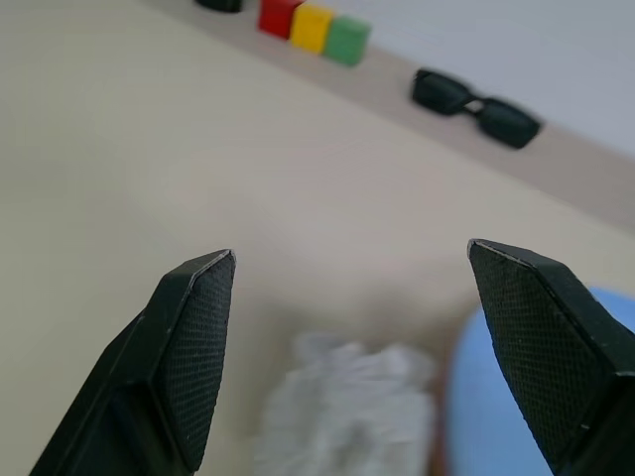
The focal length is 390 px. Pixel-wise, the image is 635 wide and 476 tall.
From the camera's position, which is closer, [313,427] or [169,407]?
[169,407]

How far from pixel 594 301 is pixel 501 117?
0.389 metres

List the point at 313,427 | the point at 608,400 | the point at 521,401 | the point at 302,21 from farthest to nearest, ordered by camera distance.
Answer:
1. the point at 302,21
2. the point at 313,427
3. the point at 521,401
4. the point at 608,400

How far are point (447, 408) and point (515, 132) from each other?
0.351 metres

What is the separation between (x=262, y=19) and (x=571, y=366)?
50.1 centimetres

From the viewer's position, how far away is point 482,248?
0.095 meters

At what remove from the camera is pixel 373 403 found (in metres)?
0.123

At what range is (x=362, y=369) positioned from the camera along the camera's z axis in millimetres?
127

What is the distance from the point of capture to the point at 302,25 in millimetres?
449

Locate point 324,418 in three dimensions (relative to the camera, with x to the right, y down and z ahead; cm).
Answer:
(0.3, 5.5, 11.8)

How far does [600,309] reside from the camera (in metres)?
0.065

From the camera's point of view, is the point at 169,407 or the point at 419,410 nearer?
the point at 169,407

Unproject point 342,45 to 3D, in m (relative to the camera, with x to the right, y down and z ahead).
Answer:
(0.033, -0.219, 0.446)

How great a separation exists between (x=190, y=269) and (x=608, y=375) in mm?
73

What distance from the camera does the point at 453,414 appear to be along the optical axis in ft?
0.452

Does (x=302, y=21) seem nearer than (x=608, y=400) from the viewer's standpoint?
No

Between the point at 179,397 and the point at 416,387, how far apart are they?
0.095 meters

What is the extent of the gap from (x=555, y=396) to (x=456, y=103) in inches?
15.98

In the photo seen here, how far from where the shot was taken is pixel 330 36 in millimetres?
446

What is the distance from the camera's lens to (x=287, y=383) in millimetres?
133

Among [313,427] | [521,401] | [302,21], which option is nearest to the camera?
[521,401]

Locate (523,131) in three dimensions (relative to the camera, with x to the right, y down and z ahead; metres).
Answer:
(0.217, -0.109, 0.404)

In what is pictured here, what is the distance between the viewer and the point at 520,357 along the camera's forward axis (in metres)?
0.078
